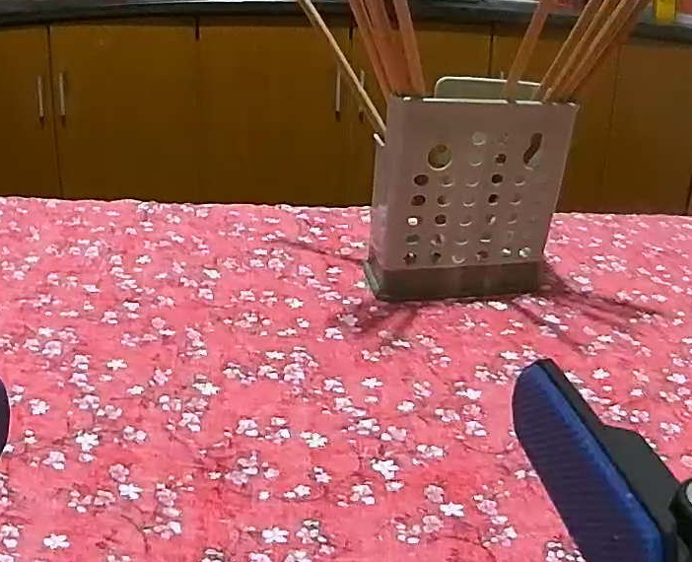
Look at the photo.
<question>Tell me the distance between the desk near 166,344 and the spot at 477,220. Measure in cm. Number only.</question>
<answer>22.0</answer>
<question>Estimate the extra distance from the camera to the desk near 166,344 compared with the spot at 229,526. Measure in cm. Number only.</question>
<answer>11.1</answer>
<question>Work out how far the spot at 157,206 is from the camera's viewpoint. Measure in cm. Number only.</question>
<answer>53.1</answer>
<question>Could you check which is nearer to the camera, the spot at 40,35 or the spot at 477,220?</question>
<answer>spot at 477,220</answer>
